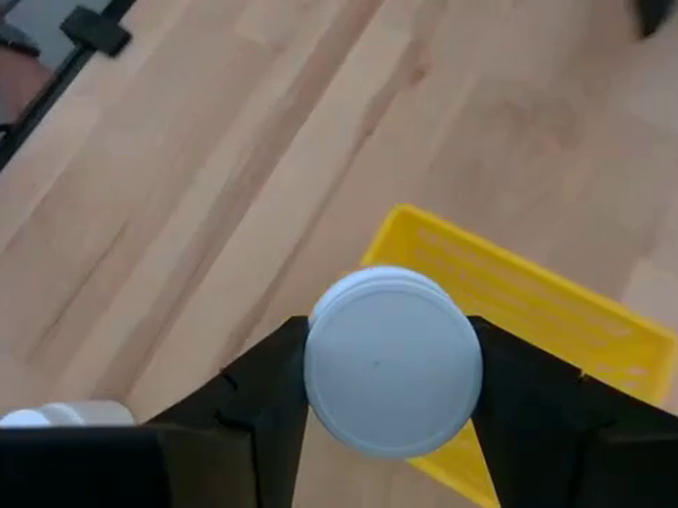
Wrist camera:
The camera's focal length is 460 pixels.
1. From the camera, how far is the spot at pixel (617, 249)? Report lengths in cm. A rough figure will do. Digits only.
28
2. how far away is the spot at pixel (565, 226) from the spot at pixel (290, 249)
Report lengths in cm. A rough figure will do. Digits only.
18
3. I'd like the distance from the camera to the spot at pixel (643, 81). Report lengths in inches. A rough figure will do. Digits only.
12
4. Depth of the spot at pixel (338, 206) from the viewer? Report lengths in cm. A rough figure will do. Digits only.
31
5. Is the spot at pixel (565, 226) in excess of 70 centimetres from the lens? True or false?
false
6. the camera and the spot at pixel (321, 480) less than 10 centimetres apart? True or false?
false
